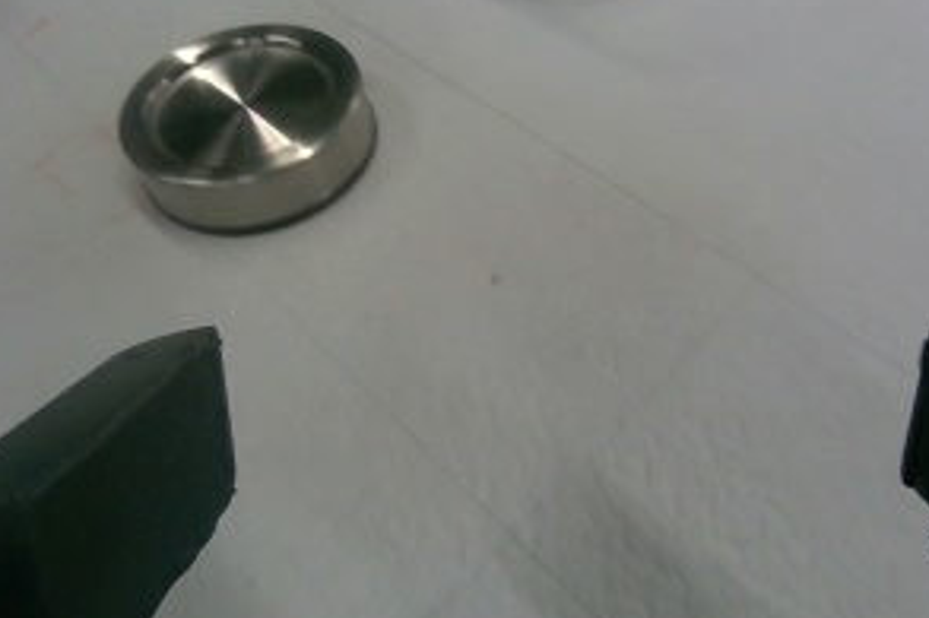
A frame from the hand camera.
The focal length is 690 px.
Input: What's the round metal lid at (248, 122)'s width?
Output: 7 cm
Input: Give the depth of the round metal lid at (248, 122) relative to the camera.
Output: 20 cm
